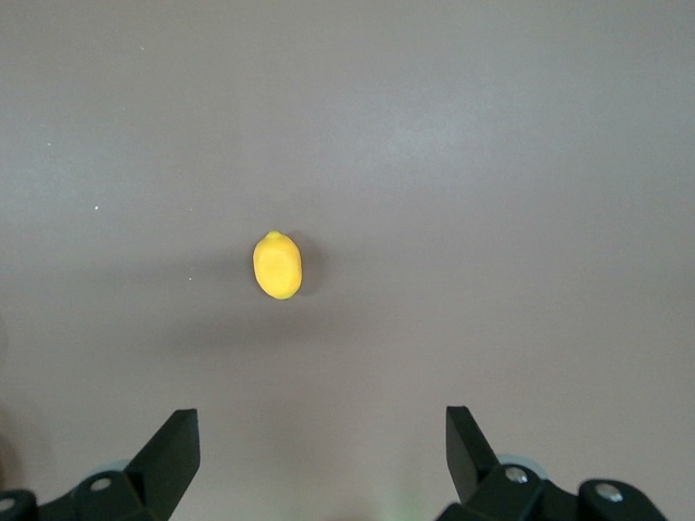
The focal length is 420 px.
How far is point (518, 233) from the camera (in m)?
0.58
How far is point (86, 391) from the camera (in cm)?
62.8
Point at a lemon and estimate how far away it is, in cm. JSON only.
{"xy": [276, 254], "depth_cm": 53.7}
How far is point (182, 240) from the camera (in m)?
0.58
